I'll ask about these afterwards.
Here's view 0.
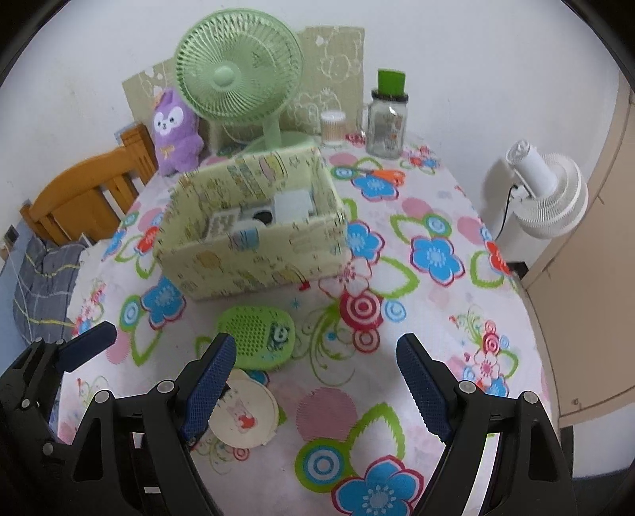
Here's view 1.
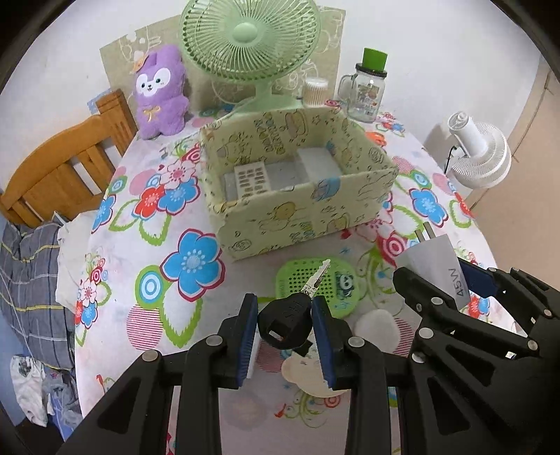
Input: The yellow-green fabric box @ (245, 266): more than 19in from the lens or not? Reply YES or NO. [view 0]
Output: NO.
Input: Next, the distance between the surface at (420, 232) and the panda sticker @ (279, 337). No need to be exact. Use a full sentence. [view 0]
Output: The Euclidean distance from the surface at (420, 232) to the panda sticker @ (279, 337) measures 9in.
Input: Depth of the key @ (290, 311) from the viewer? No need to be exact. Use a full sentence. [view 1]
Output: In camera coordinates, the key @ (290, 311) has a depth of 4in.
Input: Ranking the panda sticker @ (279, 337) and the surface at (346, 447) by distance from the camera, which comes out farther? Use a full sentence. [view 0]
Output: Between the panda sticker @ (279, 337) and the surface at (346, 447), the object deeper in the scene is the panda sticker @ (279, 337).
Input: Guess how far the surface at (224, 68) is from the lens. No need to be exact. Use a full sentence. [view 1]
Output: The camera sees the surface at (224, 68) at a depth of 10in.
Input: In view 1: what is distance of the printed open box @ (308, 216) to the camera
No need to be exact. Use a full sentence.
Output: Measured from the camera, the printed open box @ (308, 216) is 8in away.
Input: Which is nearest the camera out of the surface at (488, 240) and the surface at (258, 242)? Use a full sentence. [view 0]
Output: For the surface at (488, 240) versus the surface at (258, 242), closer to the camera is the surface at (258, 242).
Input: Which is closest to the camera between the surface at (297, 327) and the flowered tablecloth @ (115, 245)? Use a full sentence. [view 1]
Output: Between the surface at (297, 327) and the flowered tablecloth @ (115, 245), the lens is nearest to the surface at (297, 327).
